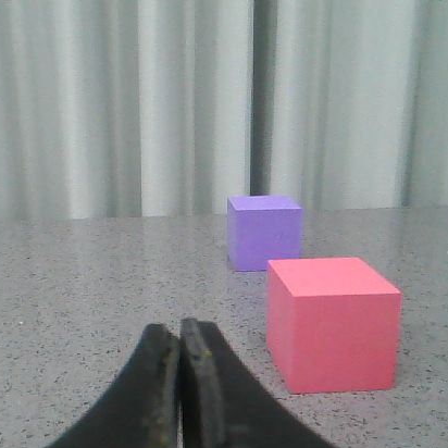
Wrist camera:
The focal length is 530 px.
For the red-pink block at (333, 323), the width is 8.2 centimetres.
From the viewpoint of this photo, the purple block at (263, 232) is 49.7 centimetres away.
